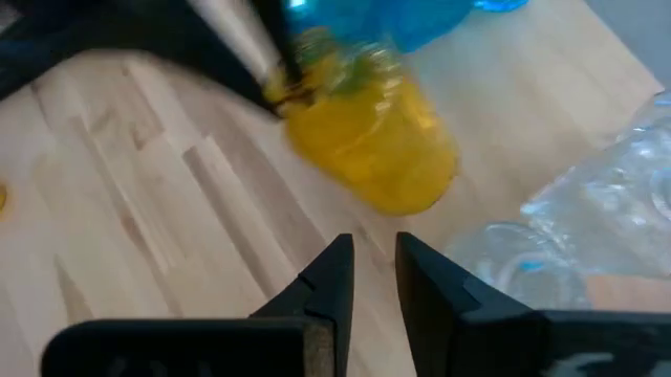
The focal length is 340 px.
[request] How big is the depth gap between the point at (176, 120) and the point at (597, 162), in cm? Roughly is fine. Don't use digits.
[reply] twenty-six centimetres
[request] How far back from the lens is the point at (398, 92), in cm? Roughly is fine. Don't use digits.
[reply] fourteen centimetres
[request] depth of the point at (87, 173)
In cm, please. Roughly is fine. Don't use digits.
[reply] forty-three centimetres
